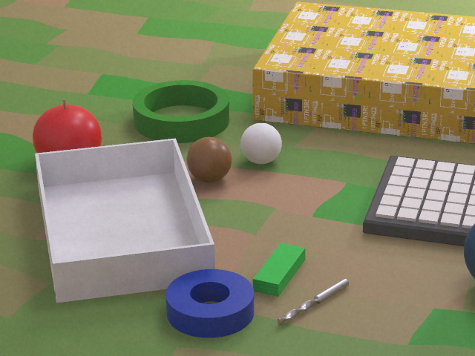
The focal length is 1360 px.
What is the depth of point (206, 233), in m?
1.13
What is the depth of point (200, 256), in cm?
111.7
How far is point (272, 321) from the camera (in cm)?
108.1
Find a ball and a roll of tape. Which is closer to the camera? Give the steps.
Ball: pixel (260, 143), depth ≈ 129.1 cm
Roll of tape: pixel (213, 315), depth ≈ 105.7 cm
Compare the depths: 105.7 < 129.1
Answer: roll of tape
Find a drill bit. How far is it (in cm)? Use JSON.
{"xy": [315, 300], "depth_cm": 109.6}
